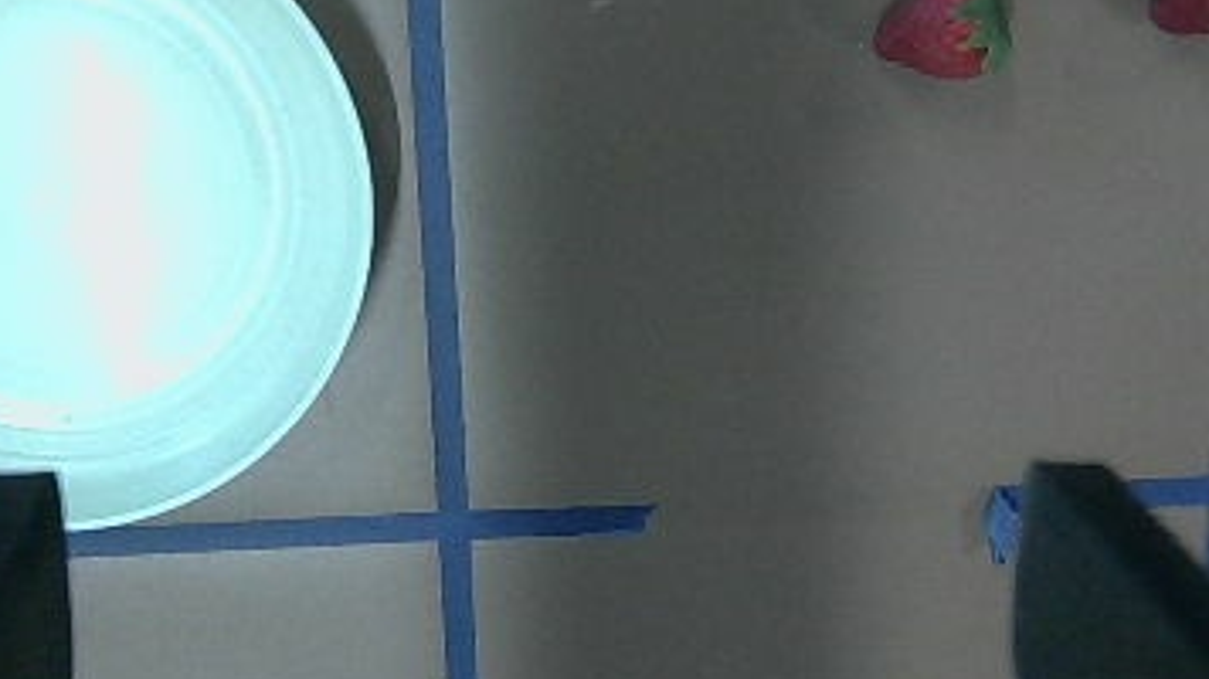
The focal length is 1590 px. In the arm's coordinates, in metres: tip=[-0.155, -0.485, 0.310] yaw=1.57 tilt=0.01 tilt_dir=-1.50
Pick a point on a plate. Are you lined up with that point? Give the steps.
Plate: at (32, 195)
Going straight down, the gripper lands at: (498, 38)
Gap right in the image: about -0.138 m
Gap up in the image: about -0.044 m
Image right, in the arm's axes = (cos(yaw), sin(yaw)) = (cos(1.57), sin(1.57)) = (0.001, 1.000)
Image up, in the arm's axes = (-sin(yaw), cos(yaw)) = (-1.000, 0.001)
Move = gap right * image right + gap up * image up = -0.138 * (0.001, 1.000) + (-0.044) * (-1.000, 0.001) = (0.044, -0.138) m
Target = tip + move = (-0.155, -0.485) + (0.044, -0.138) = (-0.111, -0.623) m
Distance to move = sqrt(0.044^2 + (-0.138)^2) = 0.145 m
Lined up (within 0.02 m)? 0.145 >= 0.02, so no
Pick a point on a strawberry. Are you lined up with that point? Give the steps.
Strawberry: at (945, 28)
Going straight down, the gripper lands at: (498, 38)
Gap right in the image: about 0.120 m
Gap up in the image: about 0.005 m
Image right, in the arm's axes = (cos(yaw), sin(yaw)) = (cos(1.57), sin(1.57)) = (0.001, 1.000)
Image up, in the arm's axes = (-sin(yaw), cos(yaw)) = (-1.000, 0.001)
Move = gap right * image right + gap up * image up = 0.120 * (0.001, 1.000) + 0.005 * (-1.000, 0.001) = (-0.005, 0.120) m
Target = tip + move = (-0.155, -0.485) + (-0.005, 0.120) = (-0.160, -0.365) m
Distance to move = sqrt((-0.005)^2 + 0.120^2) = 0.120 m
Lined up (within 0.02 m)? 0.120 >= 0.02, so no
